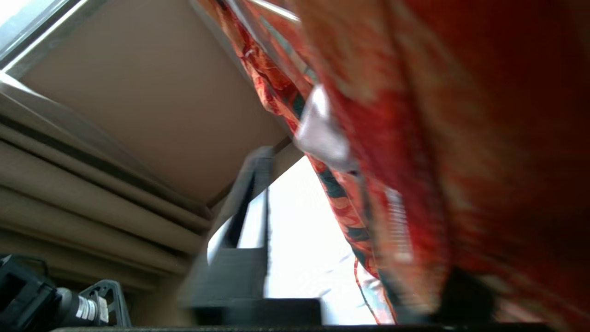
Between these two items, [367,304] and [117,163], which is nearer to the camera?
[367,304]

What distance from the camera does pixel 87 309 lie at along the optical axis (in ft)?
1.676

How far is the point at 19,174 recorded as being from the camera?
942mm

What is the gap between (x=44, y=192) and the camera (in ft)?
3.280

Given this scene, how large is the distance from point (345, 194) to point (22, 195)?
1169mm

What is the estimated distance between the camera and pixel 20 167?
94.4 cm

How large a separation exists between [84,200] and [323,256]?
962mm

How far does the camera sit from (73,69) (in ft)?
3.508

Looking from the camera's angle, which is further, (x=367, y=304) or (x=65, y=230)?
(x=65, y=230)

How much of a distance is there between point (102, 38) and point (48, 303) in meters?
0.984

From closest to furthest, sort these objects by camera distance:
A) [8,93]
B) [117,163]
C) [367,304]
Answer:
[367,304]
[8,93]
[117,163]

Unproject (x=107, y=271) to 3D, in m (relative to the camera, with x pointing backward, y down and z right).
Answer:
(-1.356, 0.483, -0.878)

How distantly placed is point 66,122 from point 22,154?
0.161 metres

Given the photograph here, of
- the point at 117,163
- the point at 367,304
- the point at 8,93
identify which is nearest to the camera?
the point at 367,304

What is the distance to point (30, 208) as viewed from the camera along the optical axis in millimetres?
1001

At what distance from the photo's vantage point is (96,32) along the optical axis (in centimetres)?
106.0

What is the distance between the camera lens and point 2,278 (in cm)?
38.6

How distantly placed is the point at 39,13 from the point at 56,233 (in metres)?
0.782

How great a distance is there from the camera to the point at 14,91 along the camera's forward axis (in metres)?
0.889

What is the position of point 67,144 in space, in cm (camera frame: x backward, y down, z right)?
(-103.3, -8.3, -81.1)

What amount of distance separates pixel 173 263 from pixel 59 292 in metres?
1.079

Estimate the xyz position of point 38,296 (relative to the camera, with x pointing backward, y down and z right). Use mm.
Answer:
(-435, 192, -385)
